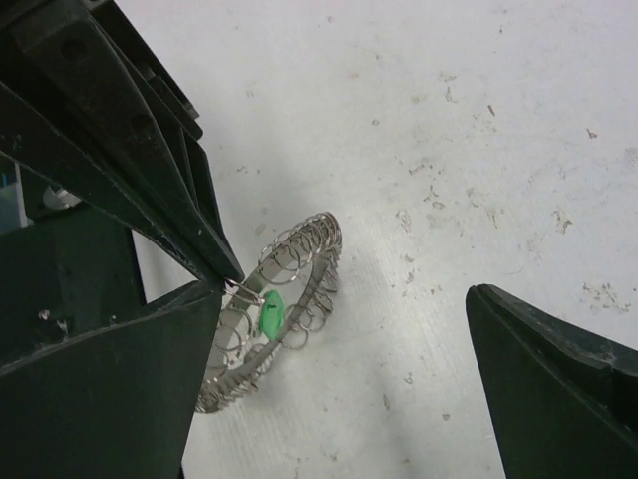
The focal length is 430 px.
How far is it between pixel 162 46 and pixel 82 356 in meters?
0.453

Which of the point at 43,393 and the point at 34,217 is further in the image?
the point at 34,217

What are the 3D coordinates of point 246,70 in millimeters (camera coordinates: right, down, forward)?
(-72, -170, 439)

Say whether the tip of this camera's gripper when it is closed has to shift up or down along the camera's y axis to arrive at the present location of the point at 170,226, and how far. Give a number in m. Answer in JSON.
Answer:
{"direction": "up", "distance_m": 0.024}

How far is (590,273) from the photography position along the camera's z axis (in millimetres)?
335

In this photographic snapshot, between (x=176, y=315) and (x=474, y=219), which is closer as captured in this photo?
(x=176, y=315)

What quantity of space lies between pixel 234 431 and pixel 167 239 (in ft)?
0.654

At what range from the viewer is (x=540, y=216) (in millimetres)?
356

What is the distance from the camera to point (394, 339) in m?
0.335

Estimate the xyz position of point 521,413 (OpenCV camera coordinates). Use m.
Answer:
(0.049, 0.042, 0.102)

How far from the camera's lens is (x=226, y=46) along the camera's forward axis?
17.81 inches

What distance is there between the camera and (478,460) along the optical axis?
0.987ft

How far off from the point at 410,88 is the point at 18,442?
41.1 cm

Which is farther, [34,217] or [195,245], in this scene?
[34,217]

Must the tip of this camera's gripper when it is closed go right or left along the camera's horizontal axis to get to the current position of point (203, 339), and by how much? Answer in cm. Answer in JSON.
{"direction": "left", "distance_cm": 4.4}

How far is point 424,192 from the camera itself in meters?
0.375

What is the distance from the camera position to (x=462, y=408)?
0.313 m

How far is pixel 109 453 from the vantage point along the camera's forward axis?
87 mm

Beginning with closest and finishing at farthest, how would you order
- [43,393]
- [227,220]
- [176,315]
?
[43,393] < [176,315] < [227,220]

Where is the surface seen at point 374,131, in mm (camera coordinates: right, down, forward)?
(52, -101, 400)

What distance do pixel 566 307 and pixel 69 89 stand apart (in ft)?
1.142

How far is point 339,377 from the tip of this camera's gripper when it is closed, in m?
0.201

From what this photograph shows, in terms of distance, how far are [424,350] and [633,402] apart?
278mm

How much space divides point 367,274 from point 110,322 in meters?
0.214

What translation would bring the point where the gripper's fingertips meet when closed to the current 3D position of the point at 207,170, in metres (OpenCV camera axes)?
(-0.066, -0.055, 0.085)

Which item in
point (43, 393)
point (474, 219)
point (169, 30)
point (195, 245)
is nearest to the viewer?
point (43, 393)

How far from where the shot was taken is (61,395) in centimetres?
7.3
